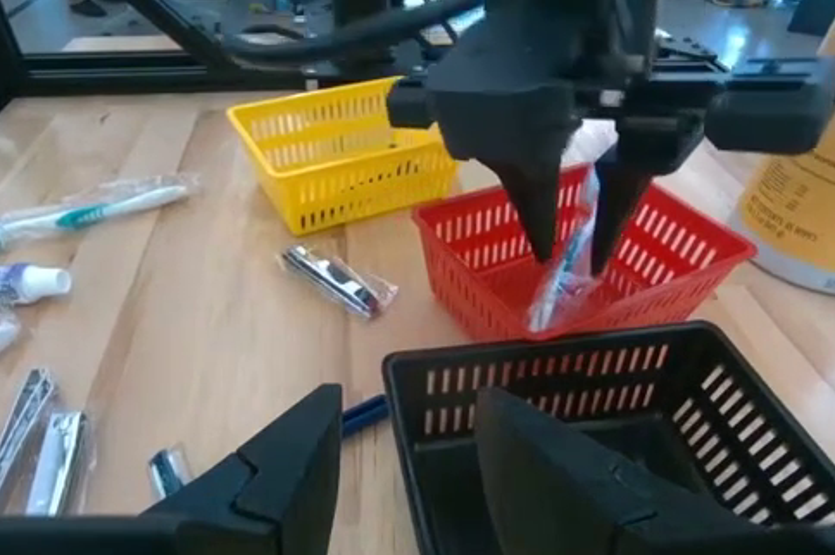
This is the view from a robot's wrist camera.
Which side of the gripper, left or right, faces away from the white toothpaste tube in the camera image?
right
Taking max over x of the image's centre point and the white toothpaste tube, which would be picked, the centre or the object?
the centre
